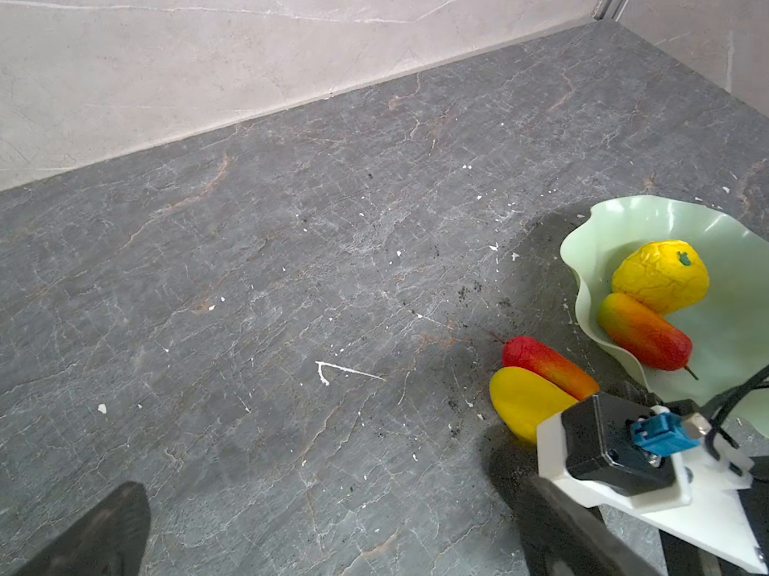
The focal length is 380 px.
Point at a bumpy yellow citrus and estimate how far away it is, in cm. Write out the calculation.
Position in the image: (662, 277)
Endpoints: (643, 246), (675, 310)
Span in the image = √((675 - 643)² + (310 - 246)²) = 72 px
Physical span ≈ 6.5 cm
Depth = focal length × physical span / span in the image = 380 × 6.5 / 72 = 34.3 cm
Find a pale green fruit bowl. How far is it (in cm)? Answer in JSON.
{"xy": [765, 307], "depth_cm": 36.2}
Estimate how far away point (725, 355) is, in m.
0.370
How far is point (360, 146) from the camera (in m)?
0.537
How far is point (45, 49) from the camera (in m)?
0.434
